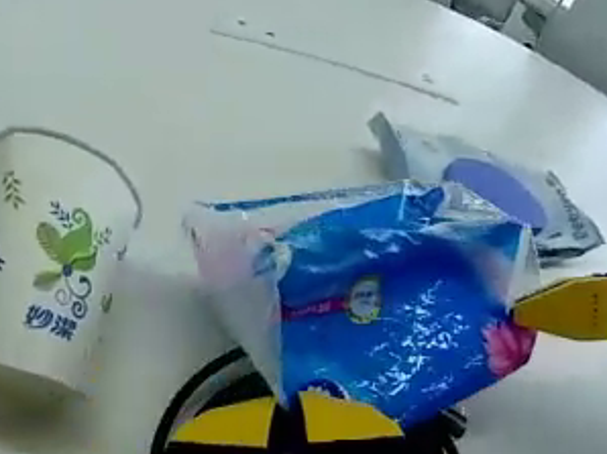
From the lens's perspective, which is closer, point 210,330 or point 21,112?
point 210,330

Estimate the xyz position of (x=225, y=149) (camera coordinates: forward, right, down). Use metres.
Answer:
(0.269, -0.050, -0.049)

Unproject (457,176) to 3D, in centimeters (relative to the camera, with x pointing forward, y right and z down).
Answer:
(31.2, 11.8, -3.8)

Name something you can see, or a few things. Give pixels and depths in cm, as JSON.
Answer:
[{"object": "white bench", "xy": [31, 29], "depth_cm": 29.7}, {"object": "soft blue plastic tissue pack", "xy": [381, 314], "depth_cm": 15.3}]

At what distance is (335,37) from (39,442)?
490 mm

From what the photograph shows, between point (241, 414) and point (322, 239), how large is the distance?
74 millimetres

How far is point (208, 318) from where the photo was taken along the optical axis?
0.610 feet

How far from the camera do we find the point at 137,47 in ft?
1.063

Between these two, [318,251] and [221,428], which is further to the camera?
[318,251]

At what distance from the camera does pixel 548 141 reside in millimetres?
517

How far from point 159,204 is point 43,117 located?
107mm

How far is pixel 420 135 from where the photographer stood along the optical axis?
0.335 metres

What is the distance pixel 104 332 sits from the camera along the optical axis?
6.41 inches

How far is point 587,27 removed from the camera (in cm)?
228.8

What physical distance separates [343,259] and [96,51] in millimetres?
283

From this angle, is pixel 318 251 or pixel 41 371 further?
pixel 318 251

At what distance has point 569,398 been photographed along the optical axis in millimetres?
220

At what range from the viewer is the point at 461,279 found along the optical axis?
0.560 feet
